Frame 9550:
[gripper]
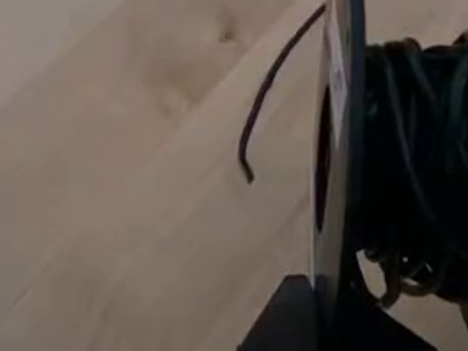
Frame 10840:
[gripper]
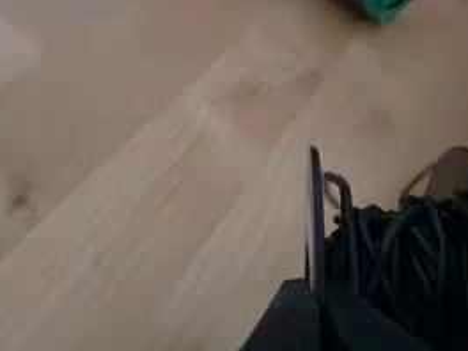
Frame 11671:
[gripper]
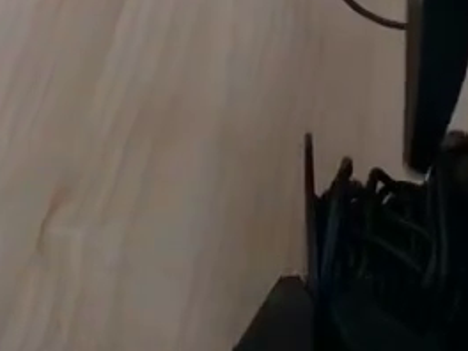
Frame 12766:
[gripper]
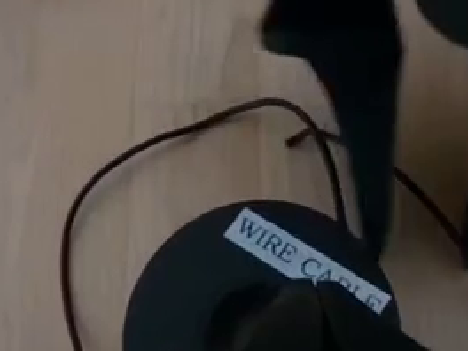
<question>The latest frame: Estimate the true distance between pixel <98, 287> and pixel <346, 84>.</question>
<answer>Approx. 0.108 m</answer>
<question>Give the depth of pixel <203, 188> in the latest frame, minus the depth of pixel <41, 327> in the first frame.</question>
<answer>0.046 m</answer>
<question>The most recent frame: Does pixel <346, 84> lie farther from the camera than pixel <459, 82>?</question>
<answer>No</answer>
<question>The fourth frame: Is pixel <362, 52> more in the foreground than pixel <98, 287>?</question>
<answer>Yes</answer>
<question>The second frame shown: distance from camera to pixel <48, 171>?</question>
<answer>Approx. 0.190 m</answer>
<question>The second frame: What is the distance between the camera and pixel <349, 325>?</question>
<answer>Approx. 0.082 m</answer>
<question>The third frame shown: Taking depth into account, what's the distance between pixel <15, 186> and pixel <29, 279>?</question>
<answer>Approx. 0.027 m</answer>
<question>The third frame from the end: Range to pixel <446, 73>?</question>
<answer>Approx. 0.347 m</answer>
